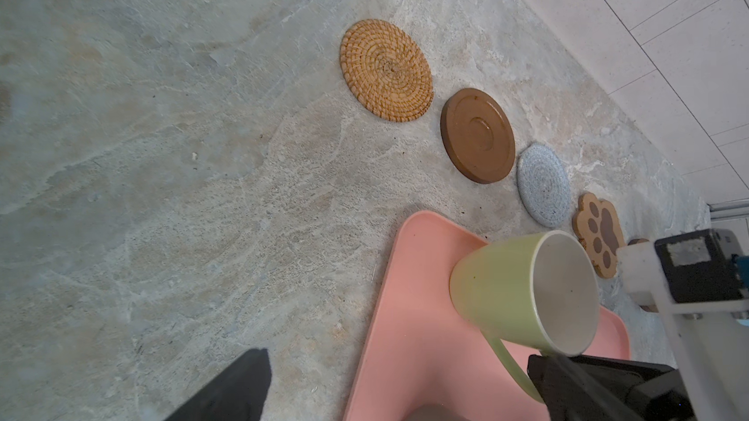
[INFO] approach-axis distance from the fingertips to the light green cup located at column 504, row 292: 0.11 metres
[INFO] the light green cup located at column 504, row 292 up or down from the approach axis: down
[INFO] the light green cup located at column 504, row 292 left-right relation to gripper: right
